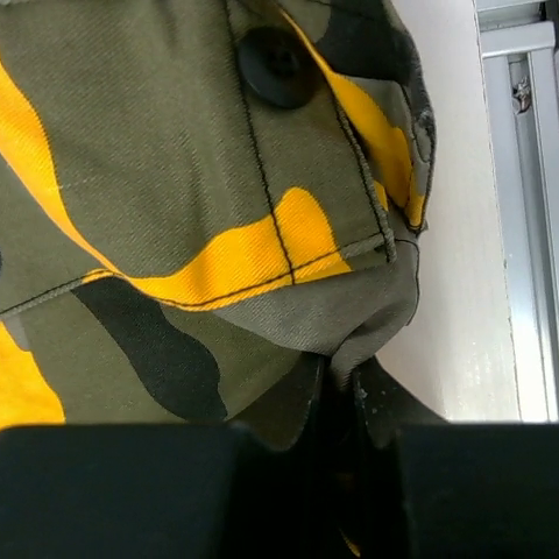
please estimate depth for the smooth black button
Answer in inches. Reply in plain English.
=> 3.6 inches, roughly.
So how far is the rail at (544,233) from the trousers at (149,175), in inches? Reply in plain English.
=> Best guess: 5.9 inches.
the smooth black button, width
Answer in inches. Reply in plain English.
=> The smooth black button: about 0.7 inches.
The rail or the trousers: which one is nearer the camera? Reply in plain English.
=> The trousers are closer.
